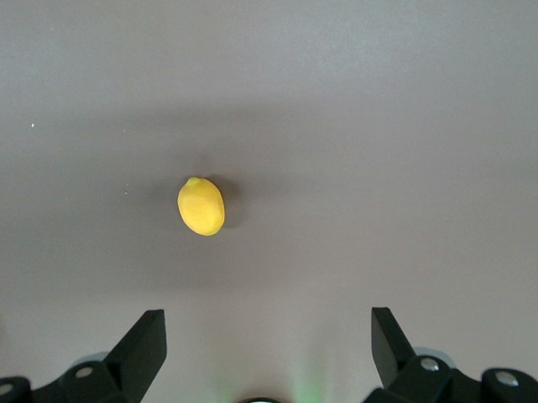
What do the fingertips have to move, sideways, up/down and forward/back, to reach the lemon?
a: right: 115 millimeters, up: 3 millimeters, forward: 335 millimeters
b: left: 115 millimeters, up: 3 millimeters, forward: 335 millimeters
b
